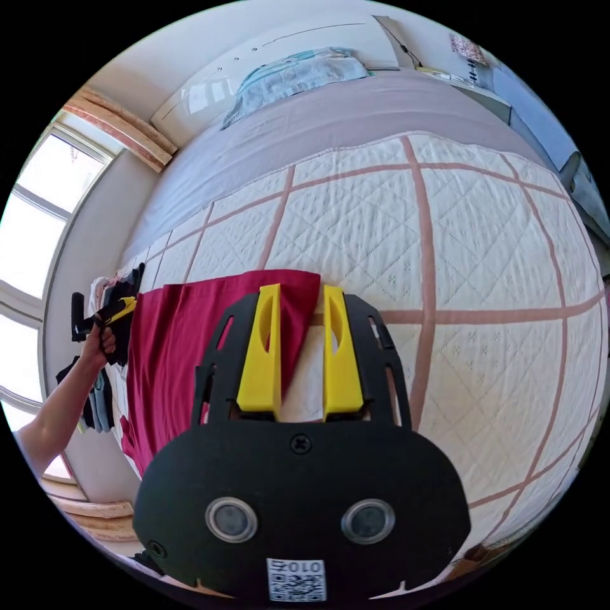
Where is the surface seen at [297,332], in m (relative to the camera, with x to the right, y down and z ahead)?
(-0.009, 0.023, 0.203)

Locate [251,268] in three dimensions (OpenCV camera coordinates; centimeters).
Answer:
(-8.6, -6.8, 27.0)

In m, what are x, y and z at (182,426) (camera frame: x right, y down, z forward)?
(-0.233, 0.217, 0.248)

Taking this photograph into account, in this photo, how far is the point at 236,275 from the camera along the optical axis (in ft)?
0.88

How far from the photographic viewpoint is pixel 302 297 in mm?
213

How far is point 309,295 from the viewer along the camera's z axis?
8.33 inches

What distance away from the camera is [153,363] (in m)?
0.33

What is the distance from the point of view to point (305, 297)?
0.21 m

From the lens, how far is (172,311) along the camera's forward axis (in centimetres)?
32.9

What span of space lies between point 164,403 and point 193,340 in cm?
17.7

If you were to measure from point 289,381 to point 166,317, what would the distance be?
328mm

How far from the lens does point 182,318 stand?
12.22 inches

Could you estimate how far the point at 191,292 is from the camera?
313 mm

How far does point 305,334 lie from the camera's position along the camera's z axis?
20.3 cm
